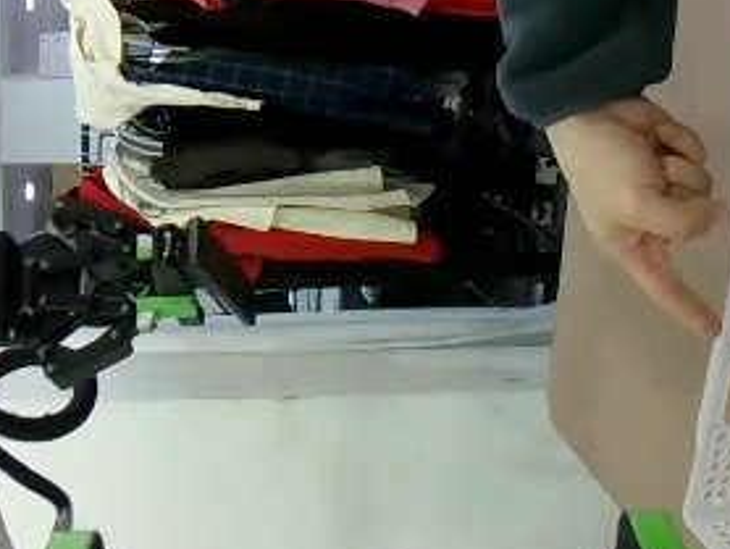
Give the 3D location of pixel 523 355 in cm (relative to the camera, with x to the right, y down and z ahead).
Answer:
(39.7, 20.3, 235.2)

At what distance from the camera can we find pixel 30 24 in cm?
577.1

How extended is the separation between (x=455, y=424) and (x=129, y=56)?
108.0 centimetres

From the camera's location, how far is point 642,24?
0.473m

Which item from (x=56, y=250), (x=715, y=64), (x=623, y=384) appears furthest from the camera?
(x=623, y=384)

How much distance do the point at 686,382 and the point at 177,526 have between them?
154.4cm

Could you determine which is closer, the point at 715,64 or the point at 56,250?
the point at 56,250

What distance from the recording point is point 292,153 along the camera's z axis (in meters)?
2.006

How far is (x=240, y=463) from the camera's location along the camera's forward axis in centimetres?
207.2

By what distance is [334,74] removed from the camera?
1818 millimetres

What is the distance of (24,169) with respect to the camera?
584.1 cm

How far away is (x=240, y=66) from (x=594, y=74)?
141.3 cm

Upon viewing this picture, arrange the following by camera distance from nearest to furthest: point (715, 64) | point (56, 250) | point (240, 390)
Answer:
1. point (56, 250)
2. point (715, 64)
3. point (240, 390)

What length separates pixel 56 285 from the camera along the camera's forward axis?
0.600 m

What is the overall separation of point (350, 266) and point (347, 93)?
599 mm

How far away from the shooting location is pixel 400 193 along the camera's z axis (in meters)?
2.084

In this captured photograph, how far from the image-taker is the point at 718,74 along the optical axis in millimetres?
728

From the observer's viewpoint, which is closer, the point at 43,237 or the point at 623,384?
the point at 43,237

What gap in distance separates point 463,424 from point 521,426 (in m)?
0.146

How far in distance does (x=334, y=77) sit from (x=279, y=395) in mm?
711

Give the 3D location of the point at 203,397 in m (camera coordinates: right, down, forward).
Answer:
(-0.351, 0.269, 2.044)

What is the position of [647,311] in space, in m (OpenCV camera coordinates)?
(0.265, 0.035, 0.868)
